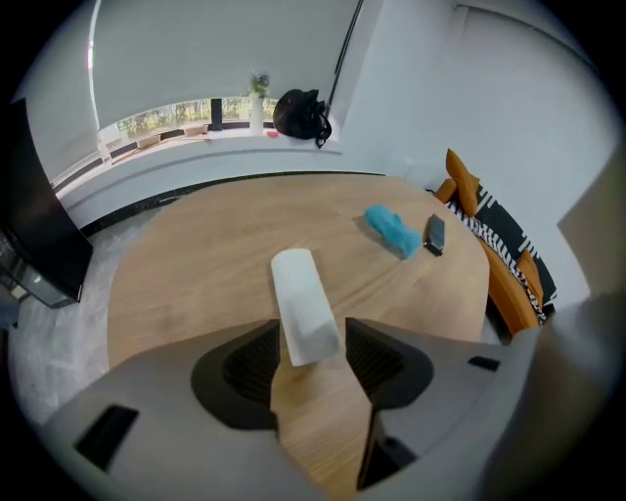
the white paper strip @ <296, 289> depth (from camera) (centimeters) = 13.0
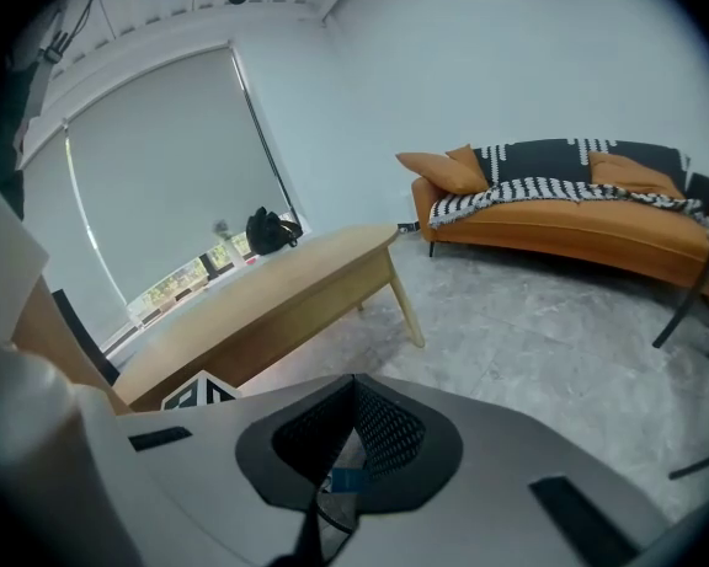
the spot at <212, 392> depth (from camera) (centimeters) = 12.7
